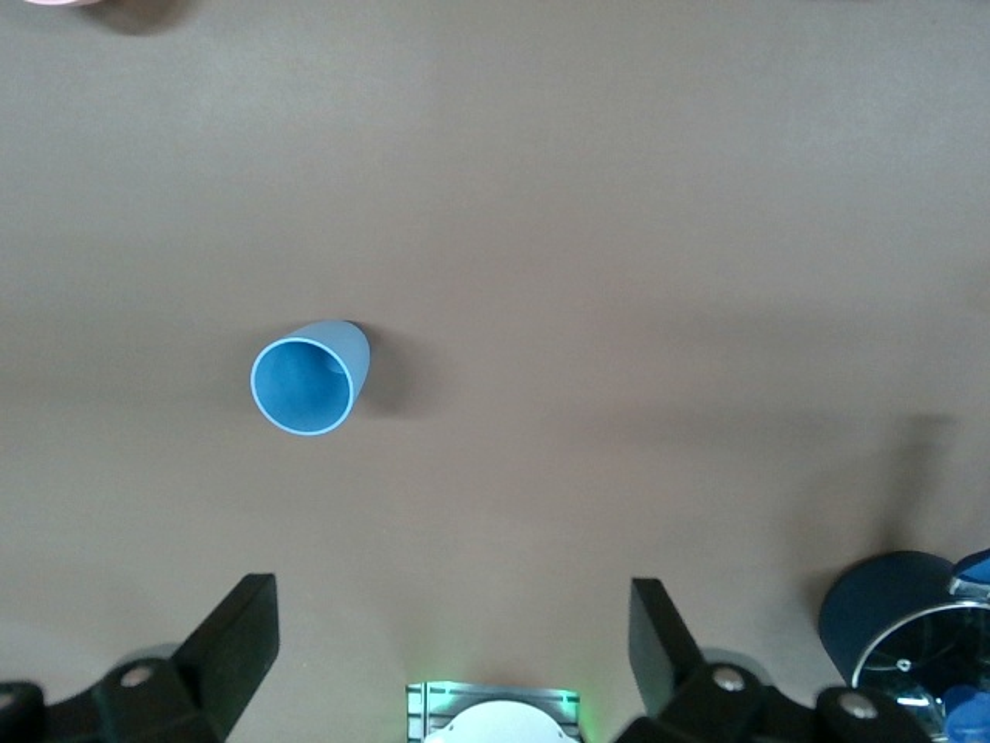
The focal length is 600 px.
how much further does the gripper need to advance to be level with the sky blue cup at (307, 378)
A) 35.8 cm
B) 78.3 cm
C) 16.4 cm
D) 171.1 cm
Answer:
A
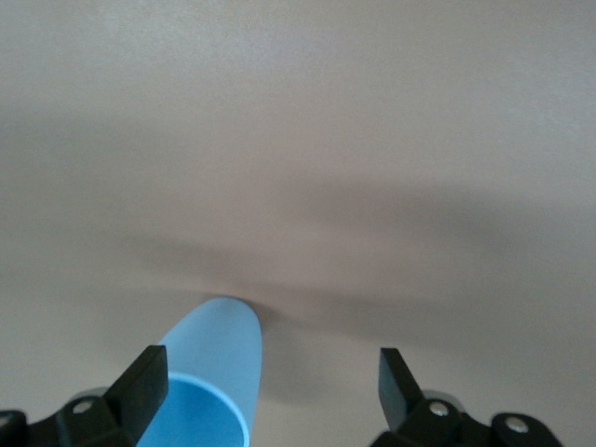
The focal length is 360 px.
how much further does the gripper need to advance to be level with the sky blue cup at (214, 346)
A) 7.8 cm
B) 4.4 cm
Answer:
B
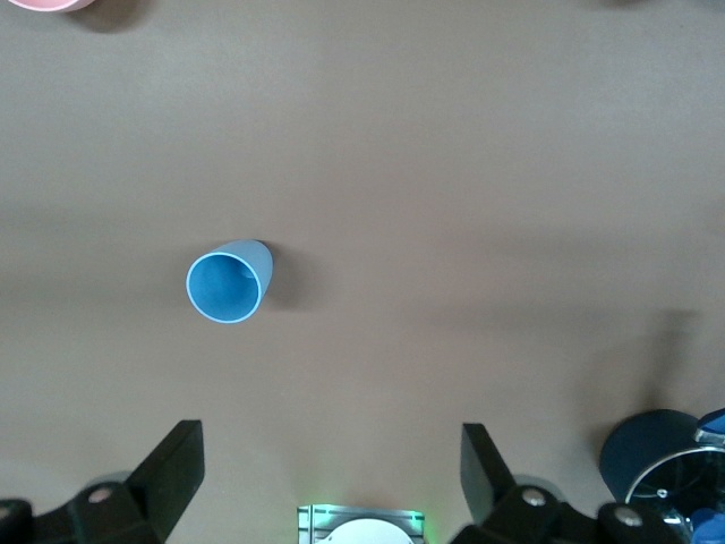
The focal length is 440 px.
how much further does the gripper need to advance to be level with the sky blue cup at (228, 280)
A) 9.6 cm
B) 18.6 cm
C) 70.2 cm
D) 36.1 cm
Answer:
D
